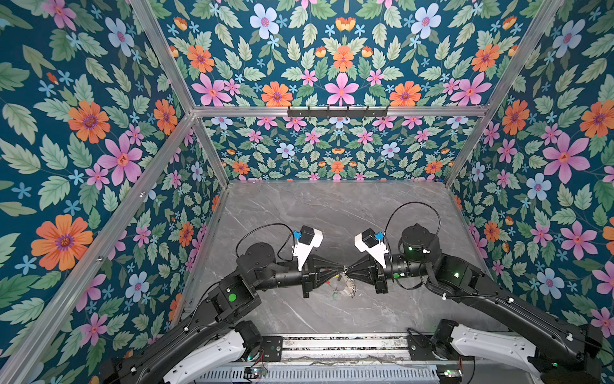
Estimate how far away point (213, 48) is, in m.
0.79
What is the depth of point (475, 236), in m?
1.07
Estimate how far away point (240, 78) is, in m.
0.86
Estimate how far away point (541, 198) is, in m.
0.74
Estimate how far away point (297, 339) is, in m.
0.79
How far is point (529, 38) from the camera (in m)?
0.75
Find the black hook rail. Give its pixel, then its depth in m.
(327, 112), 0.939 m
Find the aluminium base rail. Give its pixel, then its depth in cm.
(373, 358), 74.3 cm
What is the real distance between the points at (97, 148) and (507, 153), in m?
1.29
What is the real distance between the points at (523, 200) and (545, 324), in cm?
54.3
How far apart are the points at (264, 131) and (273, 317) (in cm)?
75.8
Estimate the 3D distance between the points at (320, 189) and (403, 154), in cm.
44.3
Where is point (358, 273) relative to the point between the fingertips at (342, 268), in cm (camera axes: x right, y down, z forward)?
4.1, 2.1, 3.4
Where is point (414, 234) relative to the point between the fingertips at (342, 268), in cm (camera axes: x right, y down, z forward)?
14.8, -8.8, -5.9
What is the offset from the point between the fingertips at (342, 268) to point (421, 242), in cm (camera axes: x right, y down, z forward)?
15.4, -7.6, -8.1
